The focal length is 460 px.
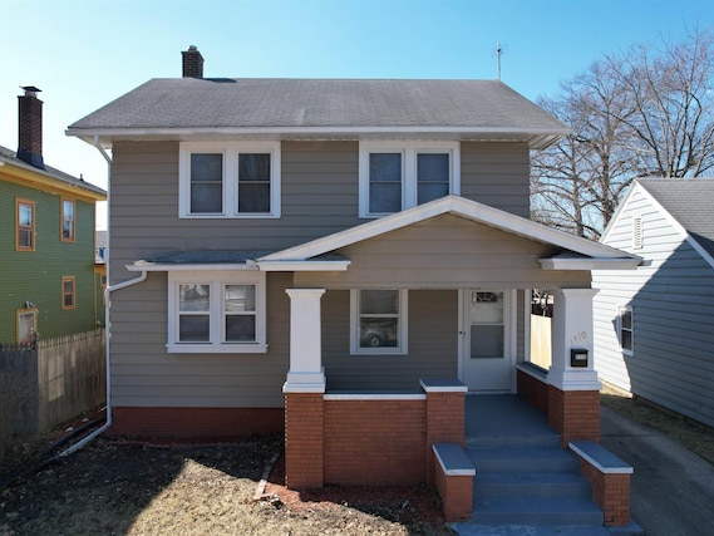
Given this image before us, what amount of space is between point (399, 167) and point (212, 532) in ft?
20.5

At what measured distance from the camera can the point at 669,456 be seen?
24.5 feet

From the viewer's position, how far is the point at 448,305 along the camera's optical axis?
8.30 m

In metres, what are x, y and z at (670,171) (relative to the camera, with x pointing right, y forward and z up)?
(14.21, 21.24, 4.39)

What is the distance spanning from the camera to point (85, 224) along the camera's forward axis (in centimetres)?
1759

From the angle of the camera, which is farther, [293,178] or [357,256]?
[293,178]

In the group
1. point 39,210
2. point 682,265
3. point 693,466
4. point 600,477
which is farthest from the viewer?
point 39,210

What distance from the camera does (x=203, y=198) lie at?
8.22 metres

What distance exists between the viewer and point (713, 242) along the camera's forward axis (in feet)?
31.0

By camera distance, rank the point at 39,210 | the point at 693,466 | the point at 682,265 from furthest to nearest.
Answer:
the point at 39,210 → the point at 682,265 → the point at 693,466

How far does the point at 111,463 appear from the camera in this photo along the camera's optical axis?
6957 millimetres

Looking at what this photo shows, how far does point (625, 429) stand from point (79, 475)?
933 centimetres

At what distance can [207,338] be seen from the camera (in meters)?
8.07

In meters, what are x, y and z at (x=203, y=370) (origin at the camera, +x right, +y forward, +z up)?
(-2.74, 8.05, -1.84)

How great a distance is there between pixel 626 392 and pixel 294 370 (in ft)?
31.7

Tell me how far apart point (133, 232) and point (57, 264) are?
10154mm

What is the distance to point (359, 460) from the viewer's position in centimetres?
613

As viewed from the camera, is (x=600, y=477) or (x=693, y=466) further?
(x=693, y=466)

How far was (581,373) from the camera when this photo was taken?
632 centimetres

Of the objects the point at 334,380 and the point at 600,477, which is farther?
the point at 334,380

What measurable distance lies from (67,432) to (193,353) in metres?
2.85

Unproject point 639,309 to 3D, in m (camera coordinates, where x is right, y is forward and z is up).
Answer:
(6.83, 11.32, -1.00)

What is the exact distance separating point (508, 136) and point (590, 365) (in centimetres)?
409
